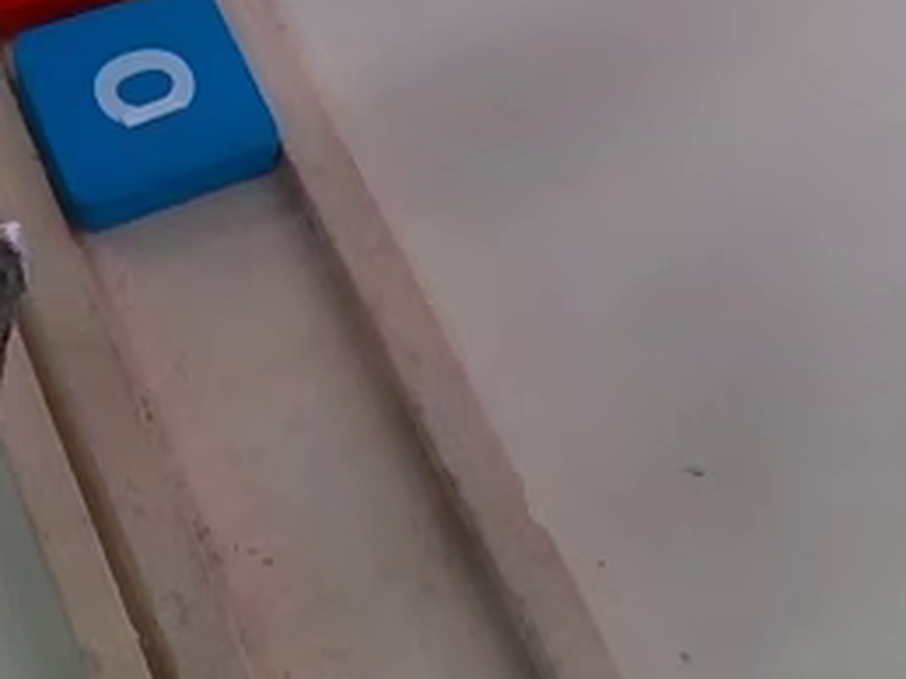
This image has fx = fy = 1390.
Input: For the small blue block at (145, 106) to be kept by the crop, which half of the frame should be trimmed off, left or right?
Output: right
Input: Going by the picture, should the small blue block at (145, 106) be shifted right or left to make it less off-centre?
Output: right
